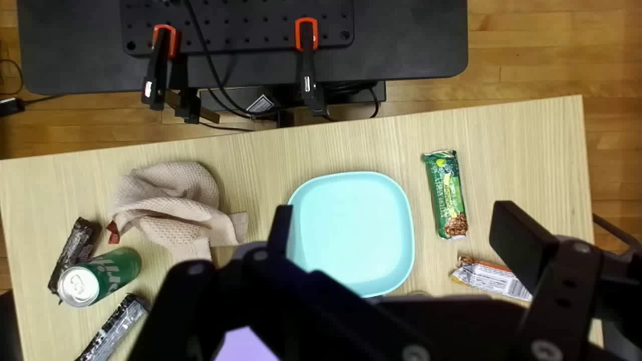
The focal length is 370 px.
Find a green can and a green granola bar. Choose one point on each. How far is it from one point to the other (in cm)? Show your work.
Green can: at (90, 280), depth ~ 46.8 cm
Green granola bar: at (442, 166), depth ~ 53.1 cm
Gap across the image ~ 49.3 cm
Depth gap = 53.1 - 46.8 = 6.3 cm
Distance = sqrt(gap across the image**2 + depth gap**2) = sqrt(49.3**2 + 6.3**2) = 49.7 cm
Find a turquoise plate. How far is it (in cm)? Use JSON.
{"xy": [351, 241], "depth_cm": 56.2}
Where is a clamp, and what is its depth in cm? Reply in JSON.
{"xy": [306, 25], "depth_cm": 48.2}
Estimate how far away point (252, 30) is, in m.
0.49
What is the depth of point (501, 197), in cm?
55.5
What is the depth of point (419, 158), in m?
0.55
